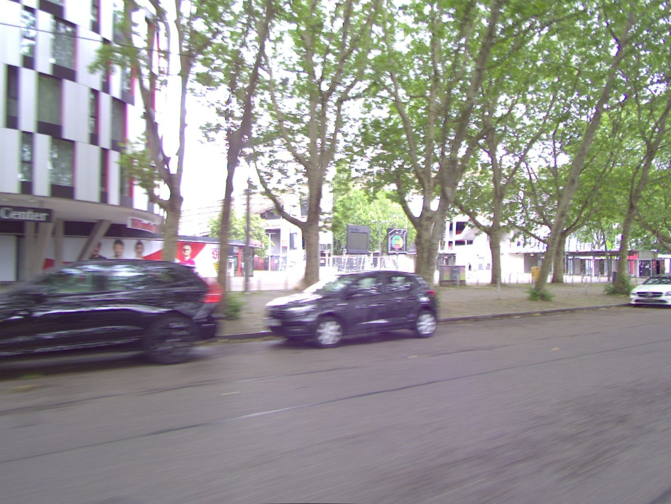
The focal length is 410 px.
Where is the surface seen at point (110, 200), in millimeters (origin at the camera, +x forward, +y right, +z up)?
(23244, -13065, 2849)

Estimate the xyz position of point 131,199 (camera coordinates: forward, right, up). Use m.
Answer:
(24.77, -12.52, 3.09)

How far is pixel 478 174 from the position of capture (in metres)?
39.8

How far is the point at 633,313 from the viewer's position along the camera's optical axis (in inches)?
543

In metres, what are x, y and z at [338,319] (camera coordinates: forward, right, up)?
(8.18, 0.05, -1.29)

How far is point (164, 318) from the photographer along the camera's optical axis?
251 inches

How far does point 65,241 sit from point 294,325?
2924 cm

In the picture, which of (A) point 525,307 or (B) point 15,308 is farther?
(A) point 525,307

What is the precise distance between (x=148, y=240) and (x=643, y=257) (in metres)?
56.0

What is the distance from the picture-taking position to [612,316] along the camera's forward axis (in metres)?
13.0

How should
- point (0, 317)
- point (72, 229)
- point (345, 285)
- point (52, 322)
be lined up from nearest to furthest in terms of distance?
point (0, 317) < point (52, 322) < point (345, 285) < point (72, 229)

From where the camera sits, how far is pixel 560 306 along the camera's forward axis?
16457 millimetres

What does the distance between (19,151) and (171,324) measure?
64.8 ft

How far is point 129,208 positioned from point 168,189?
11.5 meters

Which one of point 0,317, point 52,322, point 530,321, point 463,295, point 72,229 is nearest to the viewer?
point 0,317

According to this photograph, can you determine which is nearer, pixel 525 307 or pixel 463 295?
pixel 525 307

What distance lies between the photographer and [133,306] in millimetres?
6168

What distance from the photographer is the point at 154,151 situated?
16.9 m

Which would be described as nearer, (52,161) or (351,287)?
(351,287)

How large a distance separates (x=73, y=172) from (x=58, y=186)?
1062mm

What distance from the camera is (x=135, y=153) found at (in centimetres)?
1816

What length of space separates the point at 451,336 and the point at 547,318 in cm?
509

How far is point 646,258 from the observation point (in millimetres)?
51941
